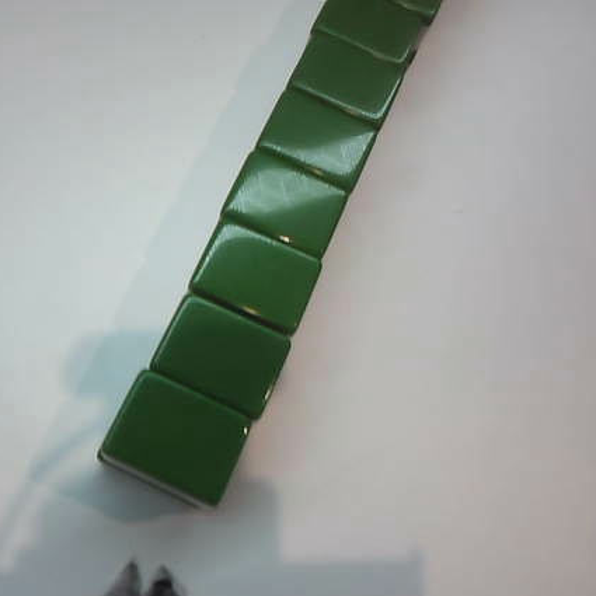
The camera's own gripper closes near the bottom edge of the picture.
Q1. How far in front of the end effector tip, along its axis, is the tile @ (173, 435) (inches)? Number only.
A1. 4.3

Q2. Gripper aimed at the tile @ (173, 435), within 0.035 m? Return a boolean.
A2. false

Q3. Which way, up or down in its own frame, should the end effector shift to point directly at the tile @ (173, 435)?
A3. down

